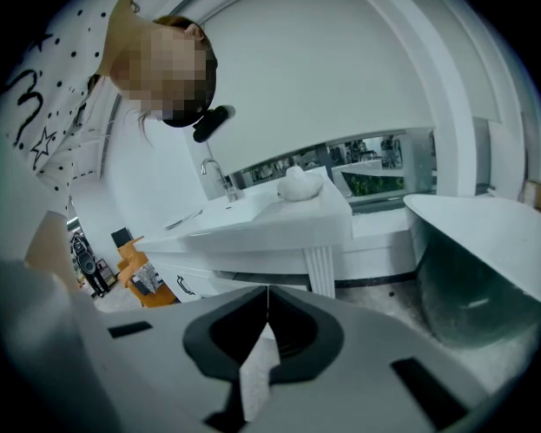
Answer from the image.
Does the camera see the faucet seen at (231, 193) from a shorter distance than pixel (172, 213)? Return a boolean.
true
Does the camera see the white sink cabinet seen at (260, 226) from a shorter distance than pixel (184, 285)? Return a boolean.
true
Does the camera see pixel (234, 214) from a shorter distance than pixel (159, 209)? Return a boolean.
true
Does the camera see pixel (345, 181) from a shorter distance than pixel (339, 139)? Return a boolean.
false
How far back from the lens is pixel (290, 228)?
17.7 cm
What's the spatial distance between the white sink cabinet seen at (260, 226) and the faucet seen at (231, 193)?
57.0 cm
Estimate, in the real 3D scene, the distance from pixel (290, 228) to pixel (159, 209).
156.1 cm
